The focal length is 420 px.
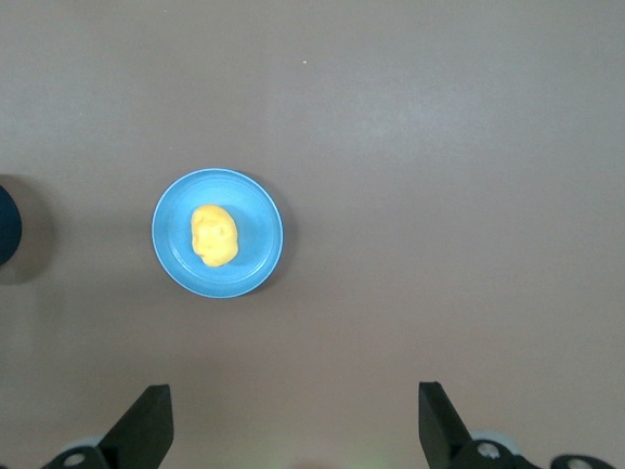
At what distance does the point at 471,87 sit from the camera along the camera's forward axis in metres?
0.599

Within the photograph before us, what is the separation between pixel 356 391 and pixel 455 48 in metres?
0.550

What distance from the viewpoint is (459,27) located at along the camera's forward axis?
1.922ft

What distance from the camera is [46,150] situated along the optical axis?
2.115 ft

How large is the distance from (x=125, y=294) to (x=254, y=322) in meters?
0.212

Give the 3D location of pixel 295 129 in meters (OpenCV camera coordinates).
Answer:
(-0.025, -0.155, 0.621)

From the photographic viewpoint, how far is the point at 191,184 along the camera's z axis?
0.631 m

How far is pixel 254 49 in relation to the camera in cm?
60.5

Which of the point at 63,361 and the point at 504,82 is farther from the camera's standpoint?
the point at 63,361

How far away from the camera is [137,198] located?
0.651 meters

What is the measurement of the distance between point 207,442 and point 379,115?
1.995 feet

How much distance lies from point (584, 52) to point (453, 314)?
42.6 cm

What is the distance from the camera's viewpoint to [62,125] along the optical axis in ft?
2.091

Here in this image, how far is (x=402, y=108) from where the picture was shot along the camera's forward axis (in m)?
0.609

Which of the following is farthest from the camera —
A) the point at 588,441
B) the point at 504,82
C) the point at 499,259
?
the point at 588,441

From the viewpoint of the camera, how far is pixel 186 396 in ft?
2.308

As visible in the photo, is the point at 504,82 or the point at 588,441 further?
the point at 588,441

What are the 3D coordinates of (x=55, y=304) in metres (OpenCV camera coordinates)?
(-0.418, 0.115, 0.687)

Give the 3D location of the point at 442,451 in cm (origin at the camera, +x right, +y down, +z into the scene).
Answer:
(3.7, 6.2, 11.7)

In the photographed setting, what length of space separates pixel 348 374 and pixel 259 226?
0.922 feet

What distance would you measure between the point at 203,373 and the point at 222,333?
0.079m

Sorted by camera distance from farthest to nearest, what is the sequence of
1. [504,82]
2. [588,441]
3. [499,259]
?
[588,441]
[499,259]
[504,82]

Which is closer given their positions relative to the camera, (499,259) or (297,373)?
(499,259)
